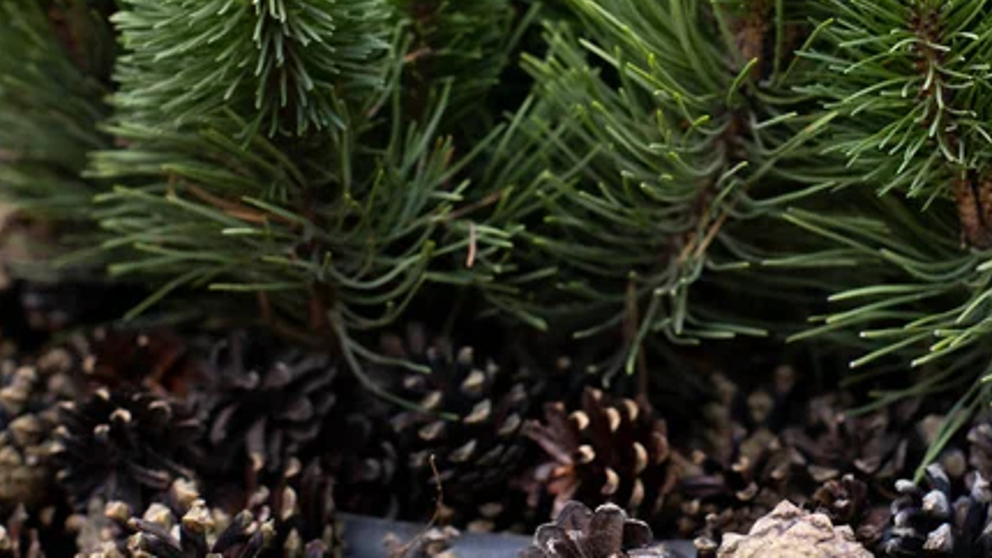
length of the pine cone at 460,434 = 56 millimetres.
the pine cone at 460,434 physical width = 38 millimetres.
